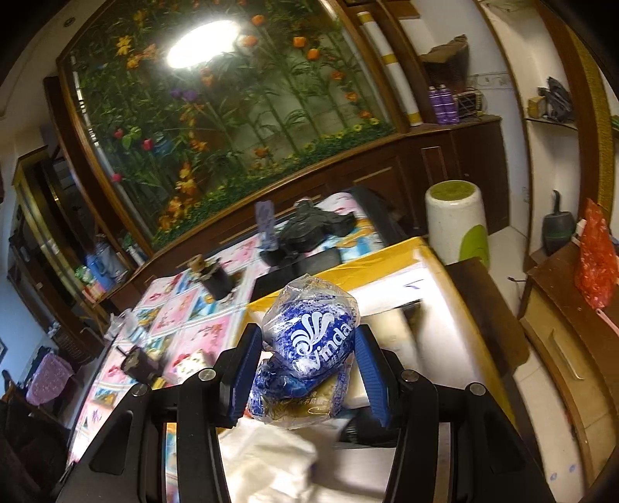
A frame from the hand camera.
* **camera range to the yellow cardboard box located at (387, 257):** 25.6 centimeters
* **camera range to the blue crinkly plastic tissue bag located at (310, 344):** 10.7 centimeters
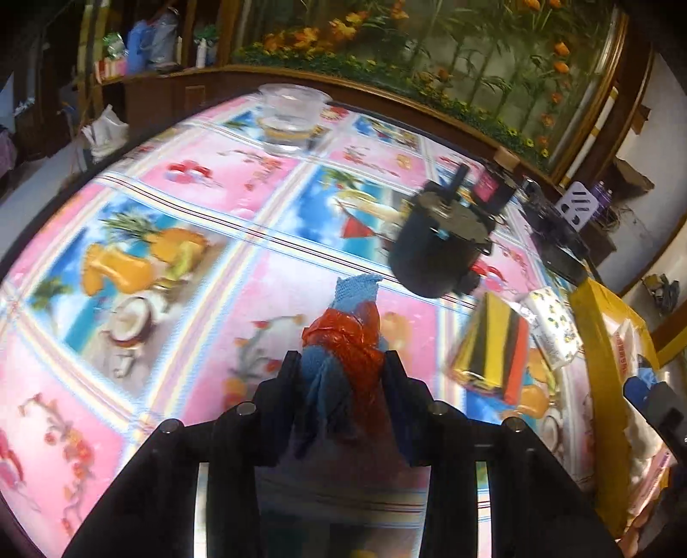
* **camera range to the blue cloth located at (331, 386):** 10.0 centimeters
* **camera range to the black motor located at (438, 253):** 15.6 centimeters
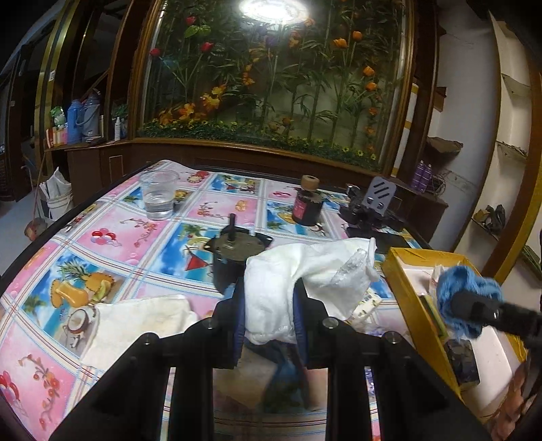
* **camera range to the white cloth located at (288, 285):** 11.0 centimeters
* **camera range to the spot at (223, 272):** 21.1 centimeters
